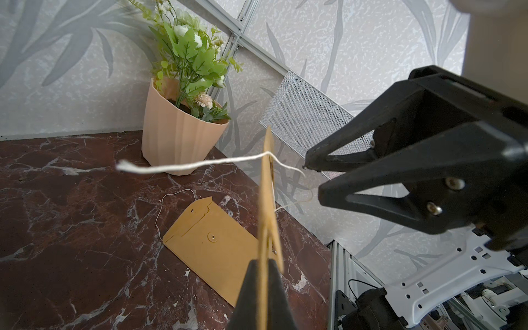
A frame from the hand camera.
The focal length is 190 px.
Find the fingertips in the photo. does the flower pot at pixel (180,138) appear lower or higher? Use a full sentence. The flower pot at pixel (180,138) is higher in the photo.
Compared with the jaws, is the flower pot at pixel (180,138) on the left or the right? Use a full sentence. In the photo, the flower pot at pixel (180,138) is found to the left of the gripper.
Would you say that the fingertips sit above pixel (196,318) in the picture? Yes.
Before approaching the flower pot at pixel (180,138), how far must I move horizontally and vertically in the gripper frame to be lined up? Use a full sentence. The in-plane displacement from the gripper axis to the flower pot at pixel (180,138) amounts to 19.1 cm left and 5.5 cm down.
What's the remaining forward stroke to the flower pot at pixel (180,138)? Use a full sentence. Depth-wise, along the approach, the flower pot at pixel (180,138) lies in front of the fingers by 34.6 cm.
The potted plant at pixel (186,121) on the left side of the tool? yes
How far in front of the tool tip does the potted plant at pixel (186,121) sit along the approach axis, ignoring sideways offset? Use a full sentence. Only counting the approach direction, the potted plant at pixel (186,121) is forward of the fingertip plane by 33.9 cm.
